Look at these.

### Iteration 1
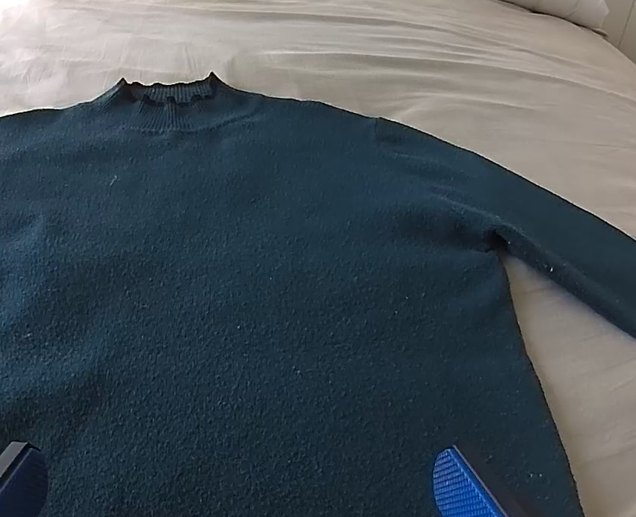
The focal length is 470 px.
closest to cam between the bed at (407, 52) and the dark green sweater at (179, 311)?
The dark green sweater is nearer the lens.

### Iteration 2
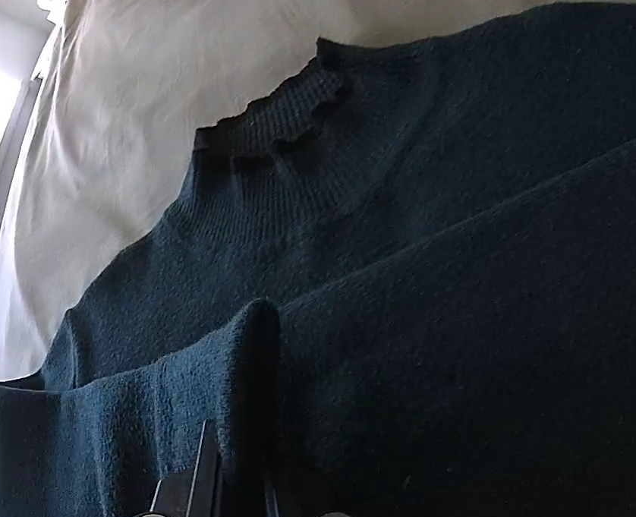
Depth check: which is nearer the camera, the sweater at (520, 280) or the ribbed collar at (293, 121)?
It's the sweater.
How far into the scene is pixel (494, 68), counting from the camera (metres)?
Somewhere near 0.165 m.

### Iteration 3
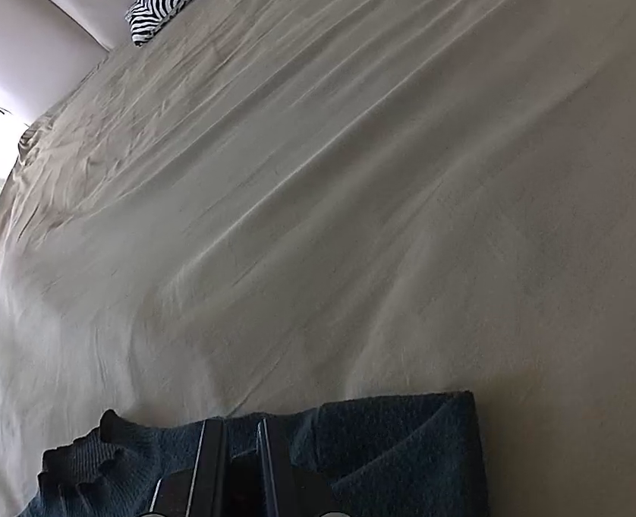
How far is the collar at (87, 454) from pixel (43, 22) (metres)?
Around 1.704 m.
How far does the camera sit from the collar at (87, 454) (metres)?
Maybe 0.334 m.
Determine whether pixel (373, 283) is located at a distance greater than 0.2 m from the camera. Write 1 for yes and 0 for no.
1
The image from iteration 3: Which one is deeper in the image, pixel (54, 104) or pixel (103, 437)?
Pixel (54, 104) sits farther back.
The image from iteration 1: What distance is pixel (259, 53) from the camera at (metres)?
The camera is 0.594 m from pixel (259, 53).
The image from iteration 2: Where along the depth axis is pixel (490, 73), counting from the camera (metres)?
I'd estimate 0.166 m.
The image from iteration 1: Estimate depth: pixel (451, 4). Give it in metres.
Depth: 0.849 m.
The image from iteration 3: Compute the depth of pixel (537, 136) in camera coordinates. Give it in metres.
0.259 m, roughly.
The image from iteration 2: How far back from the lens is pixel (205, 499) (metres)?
I'd say 0.082 m.
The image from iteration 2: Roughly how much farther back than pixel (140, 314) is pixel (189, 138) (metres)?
by 0.041 m
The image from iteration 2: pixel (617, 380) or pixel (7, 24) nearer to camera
That would be pixel (617, 380).
